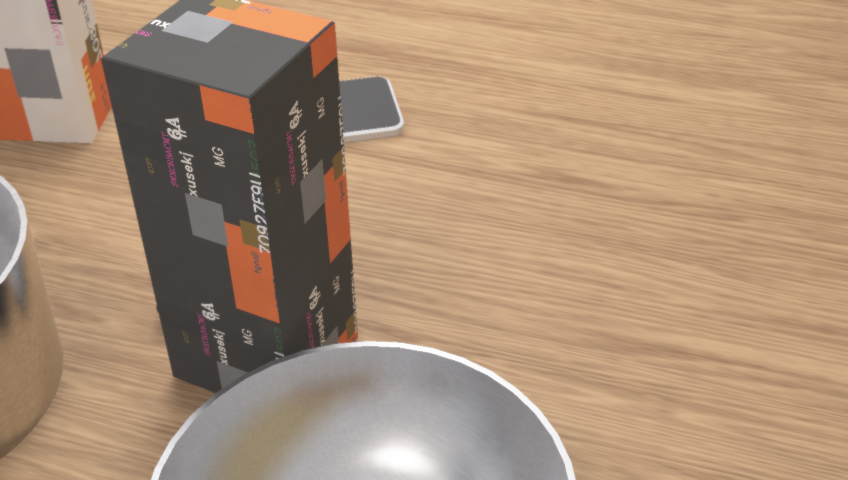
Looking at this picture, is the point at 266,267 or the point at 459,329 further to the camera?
the point at 459,329

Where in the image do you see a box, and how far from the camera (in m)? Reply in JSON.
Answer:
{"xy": [237, 182], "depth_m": 0.495}

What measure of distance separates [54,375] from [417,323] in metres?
0.20

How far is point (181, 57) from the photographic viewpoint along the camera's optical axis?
0.48 meters

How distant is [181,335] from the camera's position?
0.59 meters

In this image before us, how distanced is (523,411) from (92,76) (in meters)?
0.42

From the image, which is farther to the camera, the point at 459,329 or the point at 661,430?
the point at 459,329

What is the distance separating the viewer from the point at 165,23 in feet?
1.67

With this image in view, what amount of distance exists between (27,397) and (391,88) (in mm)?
360

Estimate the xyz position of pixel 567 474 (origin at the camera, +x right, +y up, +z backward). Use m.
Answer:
(0.062, -0.102, -0.491)

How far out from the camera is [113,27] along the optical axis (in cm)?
91.4

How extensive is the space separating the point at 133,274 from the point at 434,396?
22.7cm

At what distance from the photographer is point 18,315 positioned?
0.55m

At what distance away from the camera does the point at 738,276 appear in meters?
0.67

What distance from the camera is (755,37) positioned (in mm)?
887

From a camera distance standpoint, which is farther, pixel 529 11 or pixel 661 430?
pixel 529 11

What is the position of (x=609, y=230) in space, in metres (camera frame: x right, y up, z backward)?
(0.116, 0.006, -0.706)

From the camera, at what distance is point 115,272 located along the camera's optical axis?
68.3cm
